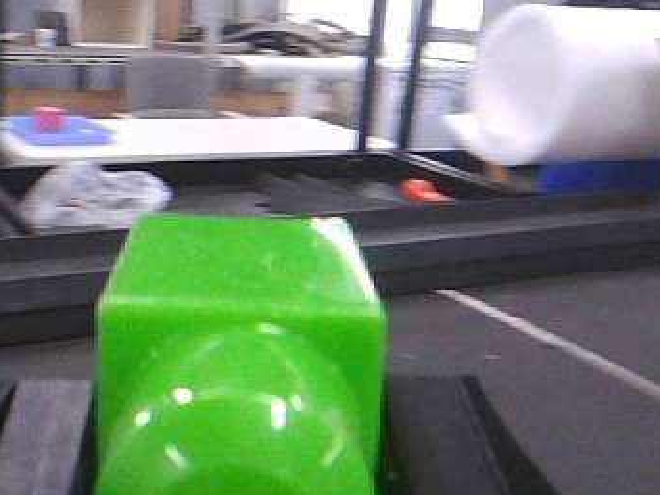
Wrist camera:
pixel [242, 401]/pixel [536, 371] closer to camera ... Pixel [242, 401]
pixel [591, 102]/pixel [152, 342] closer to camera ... Pixel [152, 342]
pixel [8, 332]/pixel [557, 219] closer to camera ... Pixel [8, 332]
